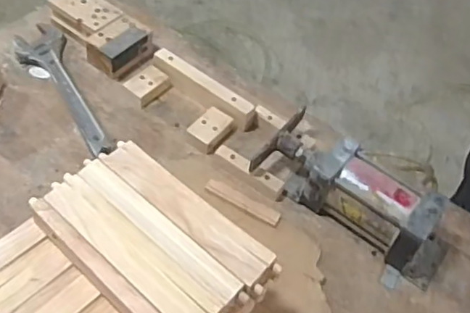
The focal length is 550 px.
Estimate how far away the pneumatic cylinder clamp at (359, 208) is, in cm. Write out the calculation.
Edges: (275, 133), (444, 255)
Actual size ≈ 32.8 cm
Size in the image = √((444 − 275)² + (255 − 133)²) = 208 px
Distance from the camera = focal length × actual size ÷ size in the image = 550 × 32.8 ÷ 208 = 86.7 cm
